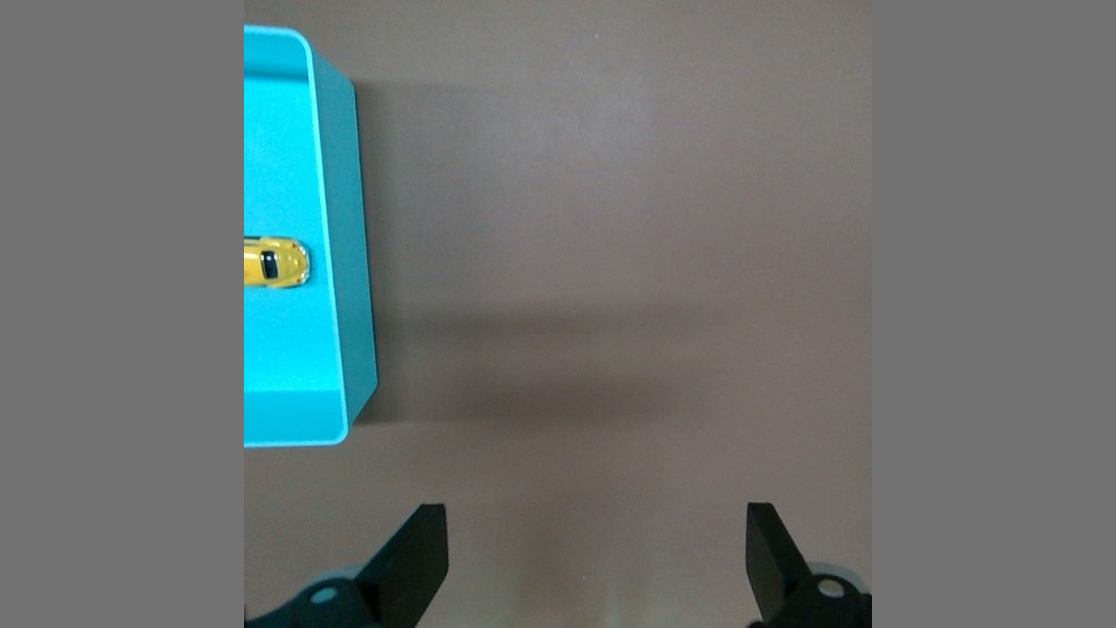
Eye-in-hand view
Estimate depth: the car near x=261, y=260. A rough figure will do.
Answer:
45 cm
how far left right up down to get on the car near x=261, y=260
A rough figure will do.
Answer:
Left by 32 cm; up by 9 cm
